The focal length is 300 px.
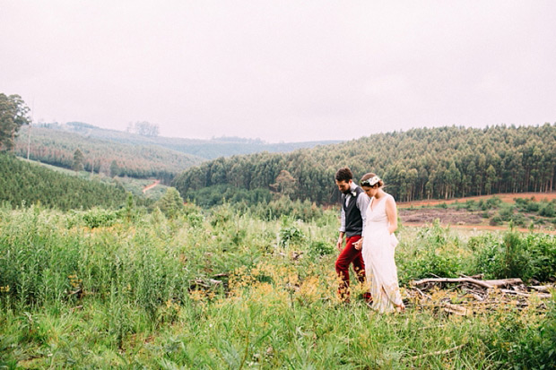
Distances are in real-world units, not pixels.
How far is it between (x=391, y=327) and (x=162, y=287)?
3.10 meters

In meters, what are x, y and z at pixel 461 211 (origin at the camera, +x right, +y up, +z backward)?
(30.86, -4.53, -49.75)

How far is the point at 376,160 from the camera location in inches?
2785

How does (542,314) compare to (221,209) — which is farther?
(221,209)

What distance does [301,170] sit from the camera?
218ft

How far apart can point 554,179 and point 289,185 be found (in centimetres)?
4963

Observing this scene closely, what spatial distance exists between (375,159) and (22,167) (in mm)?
69224

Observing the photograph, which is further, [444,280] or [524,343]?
[444,280]

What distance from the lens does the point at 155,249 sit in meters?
4.83

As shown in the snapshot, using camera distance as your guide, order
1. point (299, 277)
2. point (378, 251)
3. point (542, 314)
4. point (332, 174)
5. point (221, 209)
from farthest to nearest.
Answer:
1. point (332, 174)
2. point (221, 209)
3. point (299, 277)
4. point (378, 251)
5. point (542, 314)

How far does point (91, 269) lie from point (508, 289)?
6681 mm

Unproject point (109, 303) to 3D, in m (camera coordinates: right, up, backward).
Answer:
(-2.20, -1.55, -3.87)

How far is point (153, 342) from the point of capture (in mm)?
3383

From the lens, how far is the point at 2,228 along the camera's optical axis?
4.86m

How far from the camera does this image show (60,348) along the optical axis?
8.93 ft

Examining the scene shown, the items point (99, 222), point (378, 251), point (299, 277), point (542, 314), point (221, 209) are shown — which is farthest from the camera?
point (99, 222)

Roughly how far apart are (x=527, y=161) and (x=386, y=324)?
71.0m

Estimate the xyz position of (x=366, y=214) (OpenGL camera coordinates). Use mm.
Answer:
(1379, -462, -4617)

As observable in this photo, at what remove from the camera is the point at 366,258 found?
4.39 m

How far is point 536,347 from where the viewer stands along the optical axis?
2.47 meters

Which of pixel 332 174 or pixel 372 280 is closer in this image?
pixel 372 280

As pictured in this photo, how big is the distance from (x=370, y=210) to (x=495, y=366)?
7.51 ft

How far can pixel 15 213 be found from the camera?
6.06 meters
